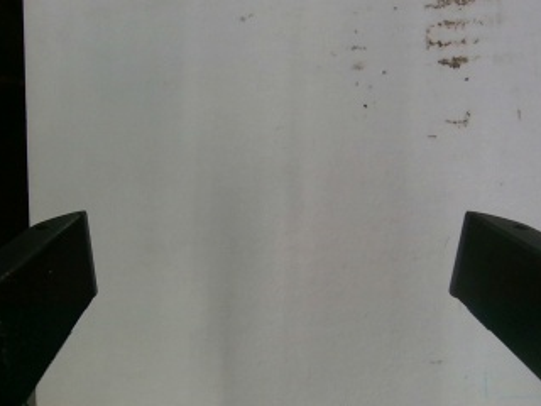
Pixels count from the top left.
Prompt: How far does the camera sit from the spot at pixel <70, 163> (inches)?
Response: About 7.5 inches.

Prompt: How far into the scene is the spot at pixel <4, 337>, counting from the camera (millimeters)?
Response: About 59 millimeters.

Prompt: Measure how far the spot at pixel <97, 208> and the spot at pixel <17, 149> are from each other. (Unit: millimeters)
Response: About 132 millimeters.

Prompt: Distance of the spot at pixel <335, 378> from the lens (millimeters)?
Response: About 206 millimeters.

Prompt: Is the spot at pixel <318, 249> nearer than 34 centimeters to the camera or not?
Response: Yes.

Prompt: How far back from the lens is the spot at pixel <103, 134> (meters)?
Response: About 0.193 meters.

